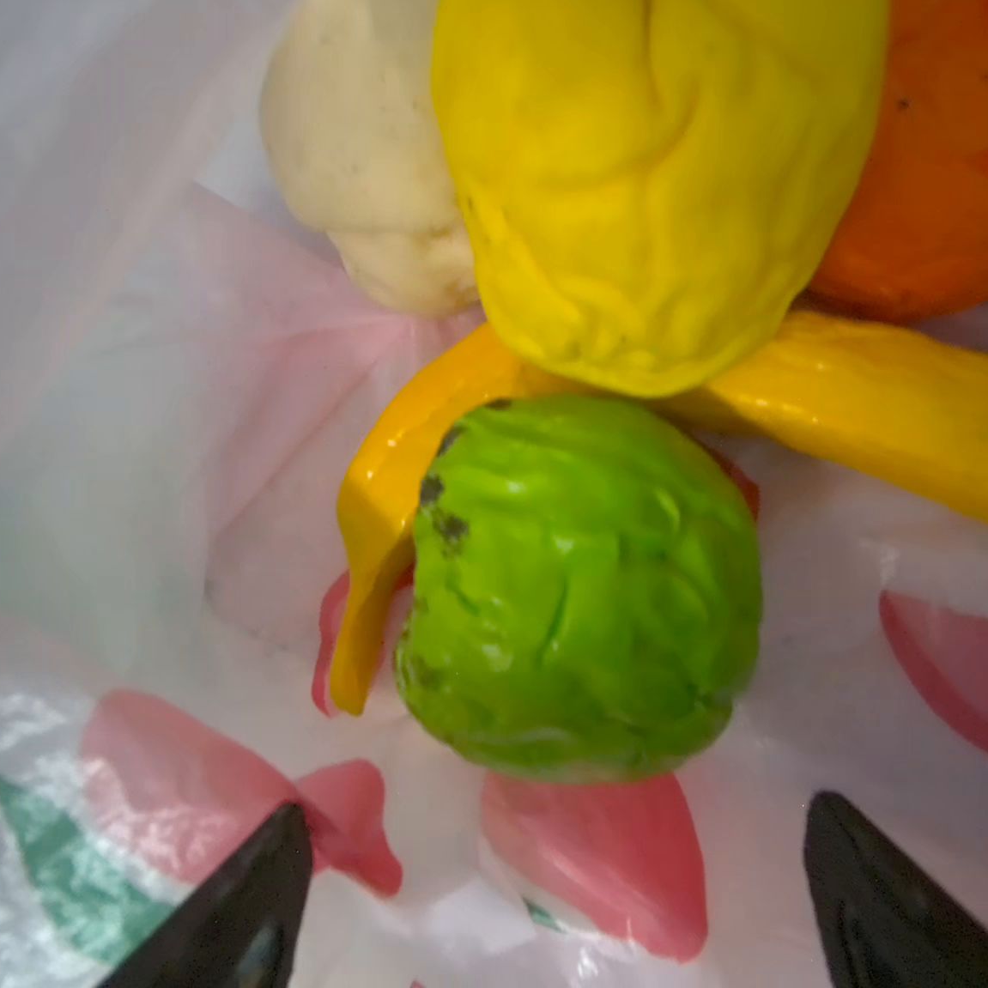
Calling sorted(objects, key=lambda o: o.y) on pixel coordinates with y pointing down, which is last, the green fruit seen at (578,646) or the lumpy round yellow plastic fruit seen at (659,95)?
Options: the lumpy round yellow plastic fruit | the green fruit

the green fruit

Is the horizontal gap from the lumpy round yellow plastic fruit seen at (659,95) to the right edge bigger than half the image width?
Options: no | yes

no

